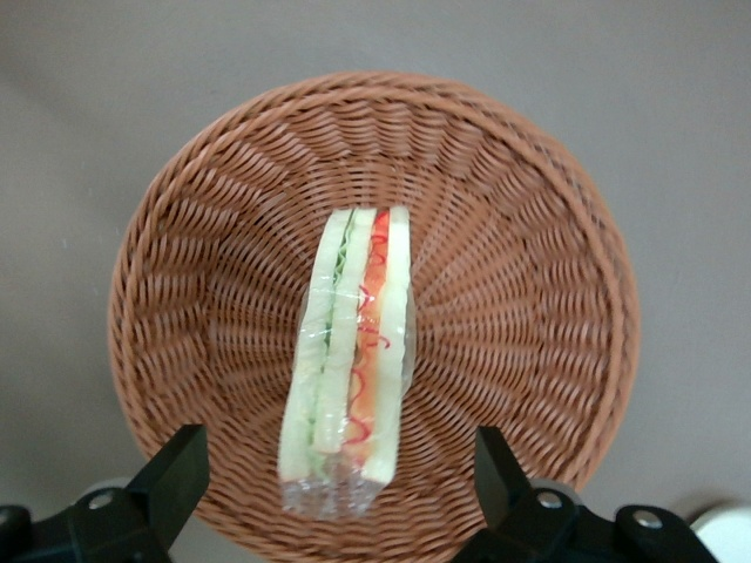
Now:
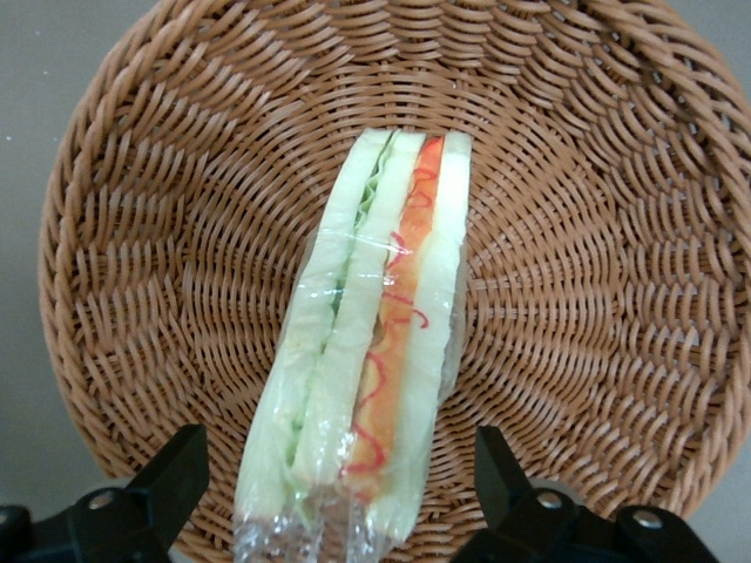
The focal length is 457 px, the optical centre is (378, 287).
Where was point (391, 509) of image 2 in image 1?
[376, 465]
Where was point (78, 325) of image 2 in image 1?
[139, 377]
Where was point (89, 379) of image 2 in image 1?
[151, 417]
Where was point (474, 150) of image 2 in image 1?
[414, 214]
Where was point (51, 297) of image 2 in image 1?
[118, 358]
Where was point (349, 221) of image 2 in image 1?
[329, 281]
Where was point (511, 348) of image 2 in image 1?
[462, 354]
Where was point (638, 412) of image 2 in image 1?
[562, 388]
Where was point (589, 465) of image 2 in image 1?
[534, 433]
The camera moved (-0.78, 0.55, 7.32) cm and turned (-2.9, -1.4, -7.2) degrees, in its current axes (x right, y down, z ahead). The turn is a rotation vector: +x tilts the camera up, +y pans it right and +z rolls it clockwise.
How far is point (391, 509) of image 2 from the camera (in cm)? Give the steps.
Match in image 1: (376, 465)
Lens distortion: small
Corrected for the turn = (376, 465) rotated by (2.9, 1.4, 7.2) degrees = (367, 438)
Parallax in y = 438 - 509 = -71 px
Pixels from centre = 438 - 287 = 151 px
Depth = (focal length · move down - pixels from centre · move ahead) / parallax = (457 · 0.55 - 151 · 7.32) / (-71) = (251.35 - 1105.32) / (-71) = -853.97 / (-71) = 12.0 cm
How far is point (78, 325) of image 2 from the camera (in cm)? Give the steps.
Match in image 1: (139, 377)
Lens distortion: small
Corrected for the turn = (139, 377) rotated by (2.9, 1.4, 7.2) degrees = (147, 323)
Parallax in x = 147 - 78 = 69 px
Pixels from centre = 147 - 378 = -231 px
Depth = (focal length · move right - pixels from centre · move ahead) / parallax = (457 · (-0.78) - (-231) · 7.32) / 69 = (-356.46 - (-1690.92)) / 69 = 1334.46 / 69 = 19.3 cm
